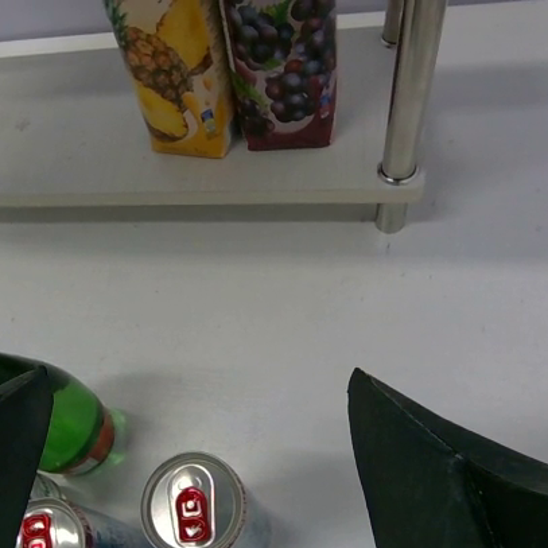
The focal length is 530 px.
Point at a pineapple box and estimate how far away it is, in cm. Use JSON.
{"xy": [170, 39], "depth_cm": 35.4}
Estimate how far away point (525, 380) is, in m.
0.381
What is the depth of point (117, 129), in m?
0.490
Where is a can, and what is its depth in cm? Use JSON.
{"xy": [202, 517], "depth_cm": 25.1}
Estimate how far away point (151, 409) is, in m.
0.425
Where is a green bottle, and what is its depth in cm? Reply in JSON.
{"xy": [80, 438], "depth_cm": 36.1}
